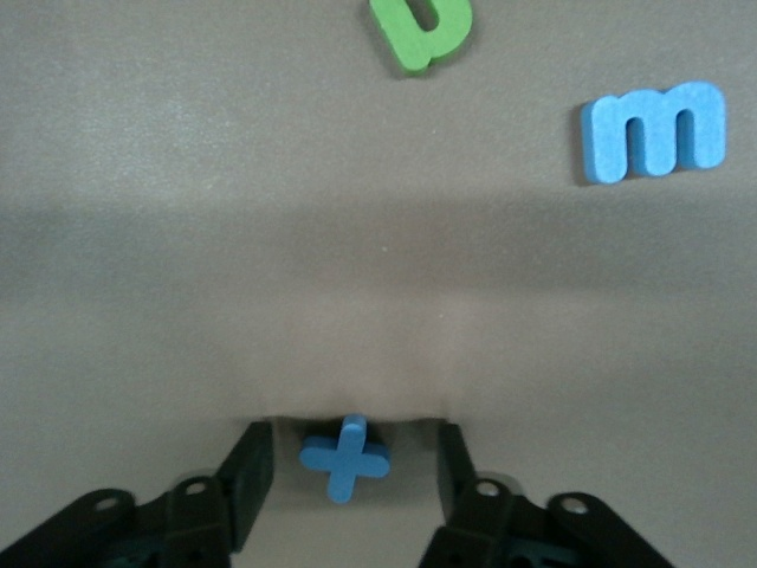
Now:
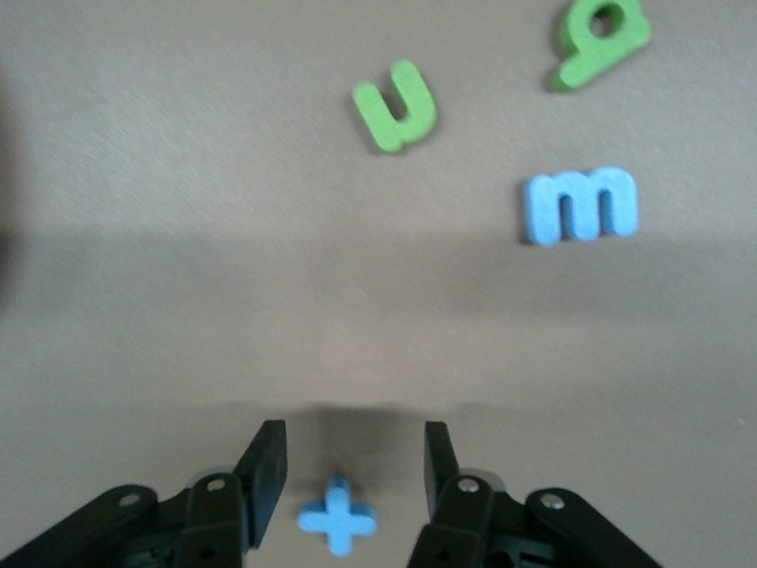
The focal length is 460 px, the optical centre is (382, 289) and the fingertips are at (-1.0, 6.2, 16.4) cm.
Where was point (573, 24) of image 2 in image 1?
out of view
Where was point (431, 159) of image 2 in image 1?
[466, 80]
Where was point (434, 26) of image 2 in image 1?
out of view
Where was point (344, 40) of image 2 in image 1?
out of view
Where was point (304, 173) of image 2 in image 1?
[311, 104]
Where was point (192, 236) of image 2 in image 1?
[179, 193]
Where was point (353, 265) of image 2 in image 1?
[373, 216]
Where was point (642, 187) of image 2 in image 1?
[732, 105]
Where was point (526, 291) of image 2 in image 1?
[583, 243]
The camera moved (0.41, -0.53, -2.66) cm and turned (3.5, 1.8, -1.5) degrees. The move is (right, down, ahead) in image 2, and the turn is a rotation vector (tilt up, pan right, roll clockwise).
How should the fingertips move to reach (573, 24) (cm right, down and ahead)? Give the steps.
In image 1: out of view, so can't triangulate
Estimated depth ≈ 14.8 cm
Right of the camera = (x − centre x) × depth / focal length = (573 − 382) × 14.8 / 460 = 6.1 cm
Down from the camera = (y − centre y) × depth / focal length = (24 − 289) × 14.8 / 460 = -8.5 cm
Offset = (right, down, depth) − fingertips = (6.1, -8.5, 14.8) − (-1.0, 6.2, 16.4) = (7.1, -14.7, -1.6) cm
Is that point where the fingertips would close? no
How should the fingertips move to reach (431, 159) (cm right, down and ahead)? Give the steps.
In image 1: (466, 80)
Lens distortion: small
Without the rotation = (466, 80) rotated by (-3.5, -1.8, 1.5) degrees = (454, 116)
Parallax in y = 116 − 159 = -43 px
Pixels from centre = 116 − 289 = -173 px
Depth = (focal length × move down − pixels from centre × move ahead) / parallax = (460 × (-0.53) − (-173) × (-2.66)) / (-43) = (-243.8 − 460.18) / (-43) = -703.98 / (-43) = 16.4 cm
Right of the camera = (x − centre x) × depth / focal length = (431 − 382) × 16.4 / 460 = 1.7 cm
Down from the camera = (y − centre y) × depth / focal length = (159 − 289) × 16.4 / 460 = -4.6 cm
Offset = (right, down, depth) − fingertips = (1.7, -4.6, 16.4) − (-1.0, 6.2, 16.4) = (2.7, -10.8, 0.0) cm
Is that point where the fingertips would close? no
